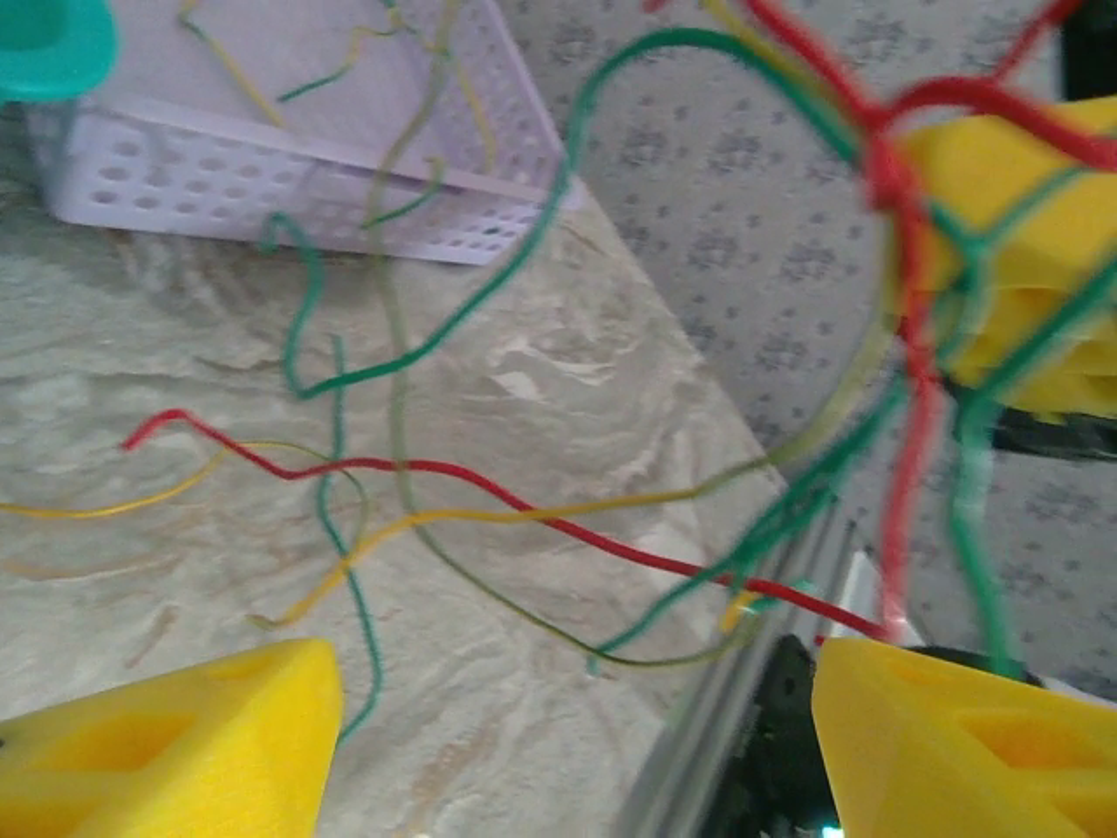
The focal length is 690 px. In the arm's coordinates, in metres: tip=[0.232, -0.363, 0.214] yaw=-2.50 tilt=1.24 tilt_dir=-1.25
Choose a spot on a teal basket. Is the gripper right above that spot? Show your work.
Teal basket: at (56, 42)
Going straight down, the gripper lands at: (151, 827)
Error right in the image ≈ -0.114 m
Error up in the image ≈ 0.165 m
Image right, in the arm's axes = (cos(yaw), sin(yaw)) = (cos(-2.50), sin(-2.50)) = (-0.801, -0.598)
Image up, in the arm's axes = (-sin(yaw), cos(yaw)) = (0.598, -0.801)
Move = error right × image right + error up × image up = -0.114 × (-0.801, -0.598) + 0.165 × (0.598, -0.801) = (0.190, -0.064) m
Target = tip + move = (0.232, -0.363) + (0.190, -0.064) = (0.422, -0.427) m
Distance to move = √(0.190² + (-0.064)²) = 0.200 m
Lined up (within 0.02 m)? 0.200 ≥ 0.02, so no
